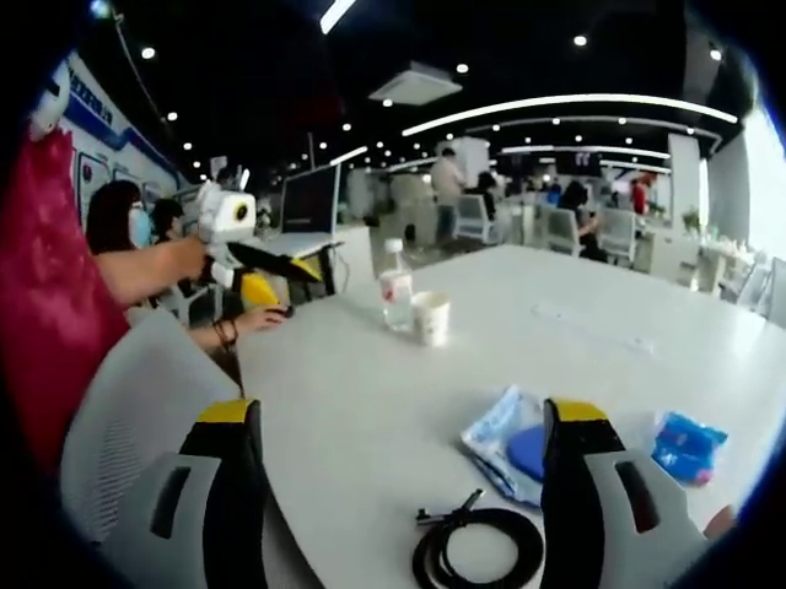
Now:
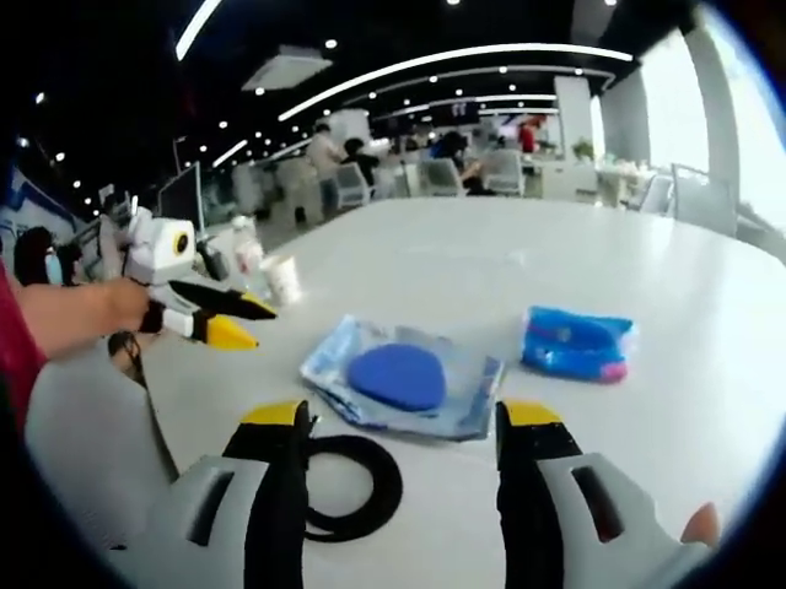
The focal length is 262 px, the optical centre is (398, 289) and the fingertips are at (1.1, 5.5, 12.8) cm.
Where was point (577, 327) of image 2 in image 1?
[692, 434]
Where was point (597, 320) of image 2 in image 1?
[707, 431]
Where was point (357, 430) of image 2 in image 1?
[513, 505]
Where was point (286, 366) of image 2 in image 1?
[439, 423]
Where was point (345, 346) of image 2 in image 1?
[507, 418]
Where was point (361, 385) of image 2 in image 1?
[520, 462]
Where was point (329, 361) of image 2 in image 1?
[491, 431]
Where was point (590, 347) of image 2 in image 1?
[693, 454]
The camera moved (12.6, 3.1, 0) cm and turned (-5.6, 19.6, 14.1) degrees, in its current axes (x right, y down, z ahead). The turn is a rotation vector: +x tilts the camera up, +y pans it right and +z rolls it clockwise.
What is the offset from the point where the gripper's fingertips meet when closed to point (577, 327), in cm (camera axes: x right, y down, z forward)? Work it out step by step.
Same point in image 1: (692, 434)
Lens distortion: too large to triangulate
Estimated depth: about 23.3 cm
Right of the camera: about 19.5 cm
Down from the camera: about 4.1 cm
From the fingertips = (right, down, depth) - fingertips = (19.5, 4.1, 23.3) - (1.1, 5.5, 12.8) = (18.4, -1.4, 10.5) cm
Between the fingers? no
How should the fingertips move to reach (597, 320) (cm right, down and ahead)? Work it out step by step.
Same point in image 1: (707, 431)
Lens distortion: too large to triangulate
Estimated depth: about 22.4 cm
Right of the camera: about 21.9 cm
Down from the camera: about 3.4 cm
From the fingertips = (right, down, depth) - fingertips = (21.9, 3.4, 22.4) - (1.1, 5.5, 12.8) = (20.8, -2.1, 9.6) cm
Between the fingers? no
